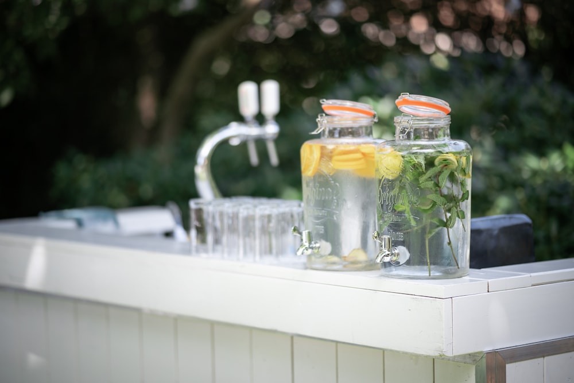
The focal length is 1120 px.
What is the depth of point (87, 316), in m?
3.04
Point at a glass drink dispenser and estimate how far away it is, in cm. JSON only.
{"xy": [423, 195], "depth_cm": 218.0}
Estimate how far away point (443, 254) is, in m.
2.20
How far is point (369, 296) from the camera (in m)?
2.26
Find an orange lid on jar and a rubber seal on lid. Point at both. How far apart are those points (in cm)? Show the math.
Orange lid on jar: at (422, 105), depth ~ 221.4 cm
Rubber seal on lid: at (346, 108), depth ~ 237.5 cm
Difference in the image plane ~ 14.1 cm
Depth difference = 237.5 - 221.4 = 16.1 cm
Distance = sqrt(difference in the image plane**2 + depth difference**2) = sqrt(14.1**2 + 16.1**2) = 21.4 cm
